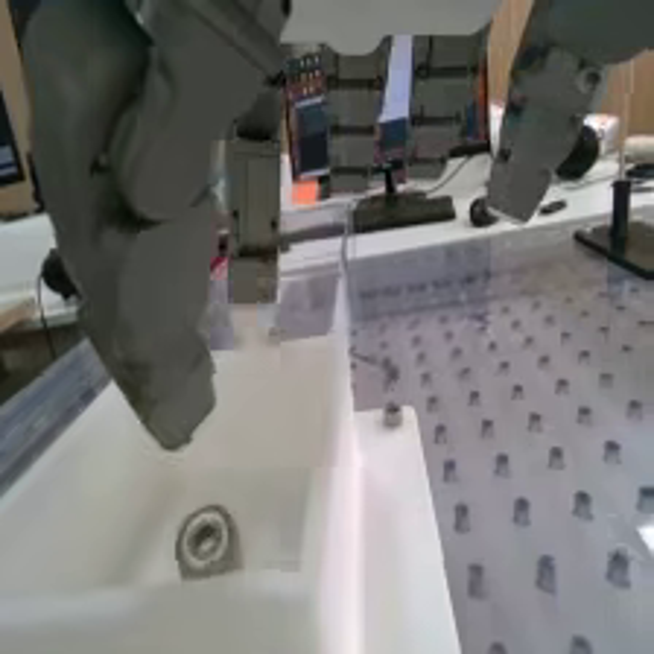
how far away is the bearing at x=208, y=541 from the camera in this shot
around 170 mm
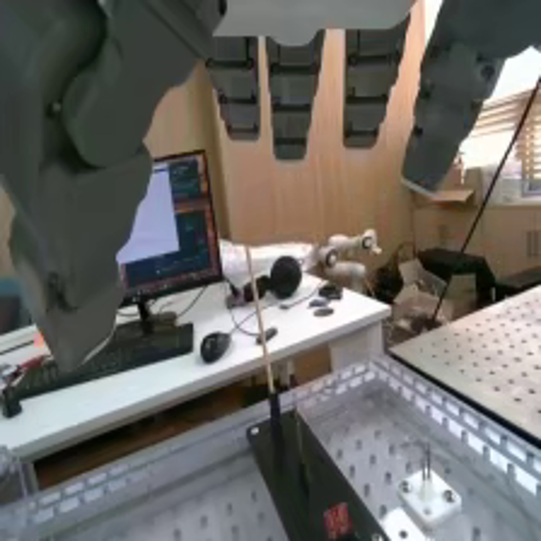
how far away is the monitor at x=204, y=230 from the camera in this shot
around 1025 mm
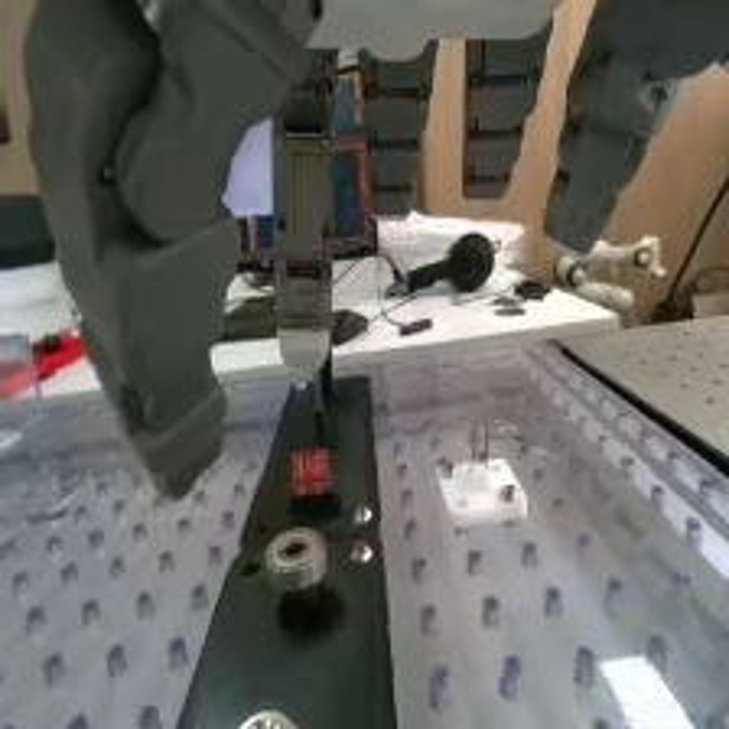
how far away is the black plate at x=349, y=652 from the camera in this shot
around 156 mm
